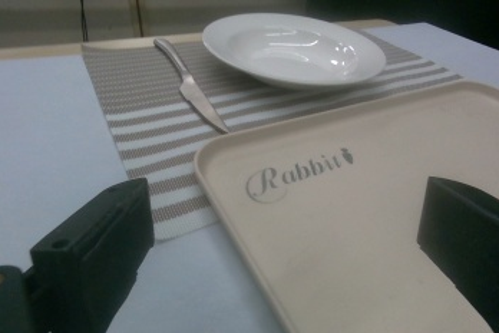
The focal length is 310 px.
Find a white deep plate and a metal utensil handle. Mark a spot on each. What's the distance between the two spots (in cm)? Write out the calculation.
White deep plate: pixel (298, 52), depth: about 40.7 cm
Metal utensil handle: pixel (161, 42), depth: about 39.7 cm
Offset across the image: about 17.8 cm
Depth offset = 40.7 - 39.7 = 1.0 cm
Straight-line distance = sqrt(offset across the image^2 + depth offset^2) = sqrt(17.8^2 + 1.0^2) = 17.8 cm
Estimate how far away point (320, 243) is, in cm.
18.9
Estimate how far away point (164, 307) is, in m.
0.154
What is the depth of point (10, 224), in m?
0.180
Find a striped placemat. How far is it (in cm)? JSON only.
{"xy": [161, 132], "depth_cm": 26.1}
